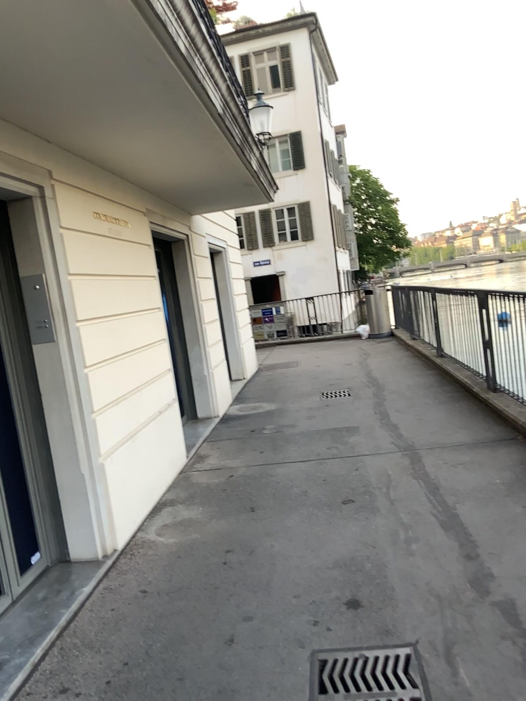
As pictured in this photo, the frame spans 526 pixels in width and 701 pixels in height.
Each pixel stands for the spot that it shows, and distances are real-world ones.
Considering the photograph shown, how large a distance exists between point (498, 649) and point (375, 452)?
8.43 feet

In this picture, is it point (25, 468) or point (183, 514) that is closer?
point (25, 468)

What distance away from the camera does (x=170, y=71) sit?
8.14 feet

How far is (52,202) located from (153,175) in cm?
139

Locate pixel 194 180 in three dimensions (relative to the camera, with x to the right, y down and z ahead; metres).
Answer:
(-0.59, -1.42, 4.95)

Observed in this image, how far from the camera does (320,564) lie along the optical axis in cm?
301

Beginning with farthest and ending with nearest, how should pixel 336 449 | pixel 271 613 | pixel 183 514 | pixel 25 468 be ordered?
pixel 336 449, pixel 183 514, pixel 25 468, pixel 271 613

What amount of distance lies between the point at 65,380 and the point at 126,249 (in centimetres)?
145

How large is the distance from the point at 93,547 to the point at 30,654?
3.02 ft

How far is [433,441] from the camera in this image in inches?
188

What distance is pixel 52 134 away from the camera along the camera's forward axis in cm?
314

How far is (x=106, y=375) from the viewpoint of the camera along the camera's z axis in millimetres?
3785

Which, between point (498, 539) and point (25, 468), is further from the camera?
point (25, 468)

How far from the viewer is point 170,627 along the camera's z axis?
8.55 ft

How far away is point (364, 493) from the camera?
3.89 meters

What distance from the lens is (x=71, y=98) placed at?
2.66 meters

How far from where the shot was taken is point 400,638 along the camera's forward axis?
2338 mm

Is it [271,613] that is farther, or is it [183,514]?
[183,514]

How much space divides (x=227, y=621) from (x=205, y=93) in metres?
2.49

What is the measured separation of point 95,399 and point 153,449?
1036 mm

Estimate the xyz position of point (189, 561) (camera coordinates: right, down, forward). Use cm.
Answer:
(-42, 118, 323)

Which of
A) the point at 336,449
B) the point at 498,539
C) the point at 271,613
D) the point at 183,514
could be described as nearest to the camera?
the point at 271,613

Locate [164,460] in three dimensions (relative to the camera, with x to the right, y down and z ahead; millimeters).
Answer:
(-794, 890, 4645)
